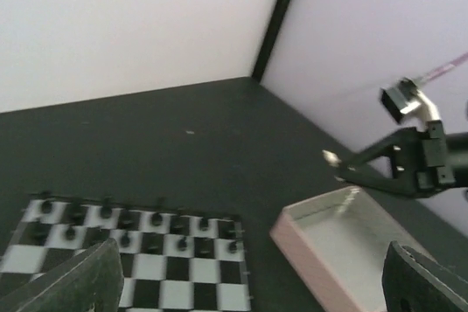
The up/down offset of the board at x=186, y=300 from the tool axis, in the gripper's own frame, is 9 inches down.
Relative to the camera, the board at x=186, y=300 sits at a depth of 14 inches.
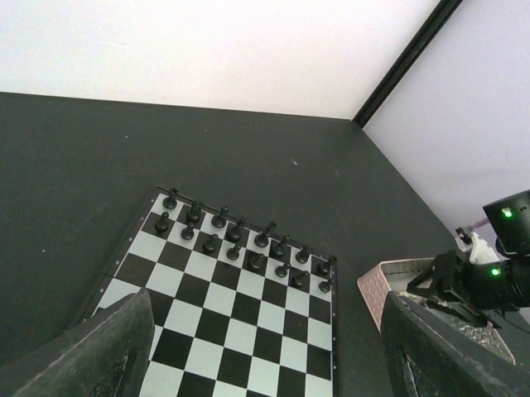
The up/down offset of the board at x=238, y=332 from the tool axis, in the gripper's own frame, is 8 inches down.
Relative to the camera, the board at x=238, y=332 sits at a depth of 13 inches.
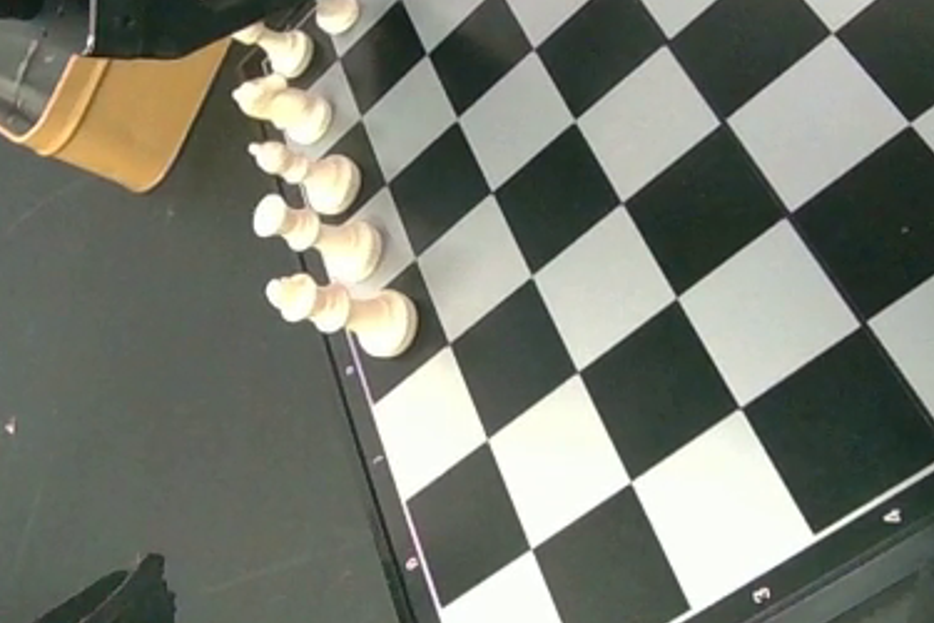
Relative to the camera, the white pawn at x=384, y=320 sits at a depth of 11 inches.
